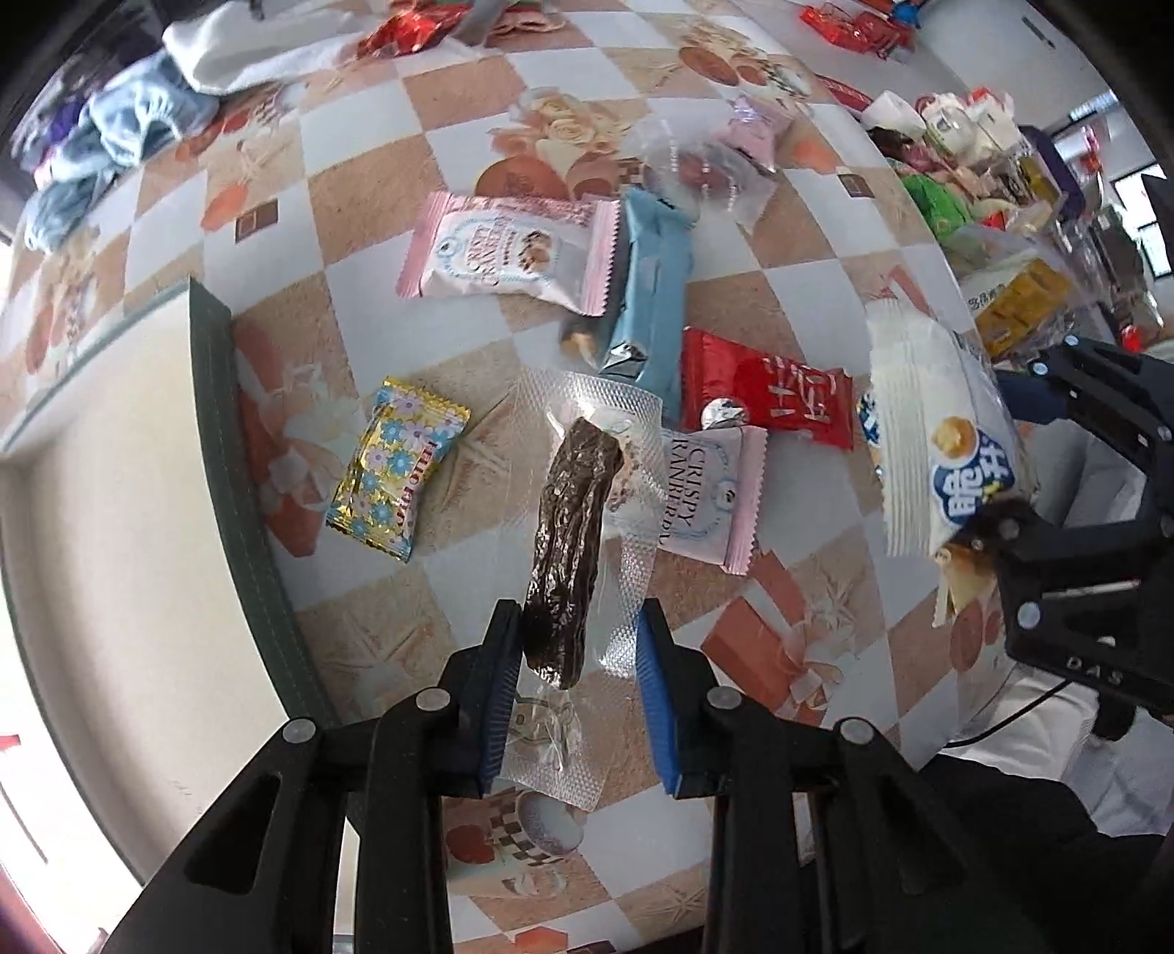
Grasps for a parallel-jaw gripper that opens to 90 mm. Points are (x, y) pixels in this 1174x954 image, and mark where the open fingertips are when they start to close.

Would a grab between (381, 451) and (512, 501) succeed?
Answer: No

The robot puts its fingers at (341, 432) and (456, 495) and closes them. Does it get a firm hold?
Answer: Yes

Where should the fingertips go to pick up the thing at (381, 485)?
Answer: [[337, 432], [464, 491]]

